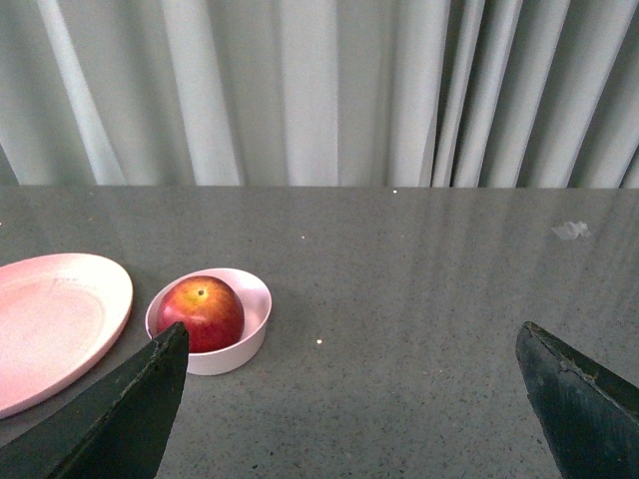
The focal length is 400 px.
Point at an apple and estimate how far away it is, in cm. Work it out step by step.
Pixel: (201, 301)
Endpoints: (158, 313), (243, 313)
Span in pixels = 243 - 158 = 85 px
True span ≈ 7.6 cm
Distance = focal length · true span / span in pixels = 400 · 7.6 / 85 = 35.8 cm
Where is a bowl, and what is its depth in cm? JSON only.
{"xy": [254, 293], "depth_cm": 41.9}
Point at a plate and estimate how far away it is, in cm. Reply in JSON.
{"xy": [65, 303], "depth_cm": 45.2}
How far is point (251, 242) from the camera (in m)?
0.56
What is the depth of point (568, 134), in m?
0.64
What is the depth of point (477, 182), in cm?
70.4
